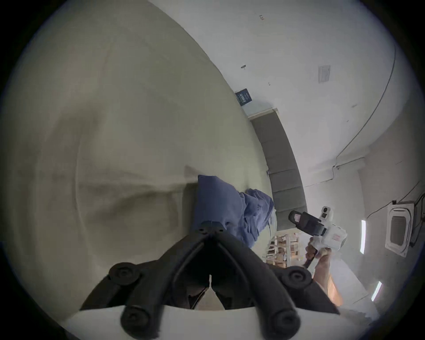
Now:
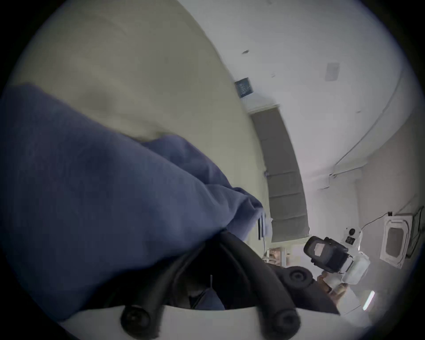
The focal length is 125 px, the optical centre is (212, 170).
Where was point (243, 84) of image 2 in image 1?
[243, 94]
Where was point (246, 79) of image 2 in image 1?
[245, 90]
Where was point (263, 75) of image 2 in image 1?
[260, 85]
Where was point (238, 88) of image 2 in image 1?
[239, 98]
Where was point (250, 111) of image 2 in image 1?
[250, 117]
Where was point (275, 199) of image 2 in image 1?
[277, 194]
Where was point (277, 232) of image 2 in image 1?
[280, 222]
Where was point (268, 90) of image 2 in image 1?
[265, 97]
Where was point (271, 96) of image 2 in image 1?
[269, 102]
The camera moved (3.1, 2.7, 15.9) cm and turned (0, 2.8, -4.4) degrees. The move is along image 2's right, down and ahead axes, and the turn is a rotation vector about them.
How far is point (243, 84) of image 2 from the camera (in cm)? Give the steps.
Match in image 1: (243, 94)
Lens distortion: too large to triangulate
Estimated depth ≈ 85.7 cm
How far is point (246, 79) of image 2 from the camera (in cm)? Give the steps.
Match in image 1: (245, 90)
Lens distortion: too large to triangulate
Estimated depth ≈ 80.8 cm
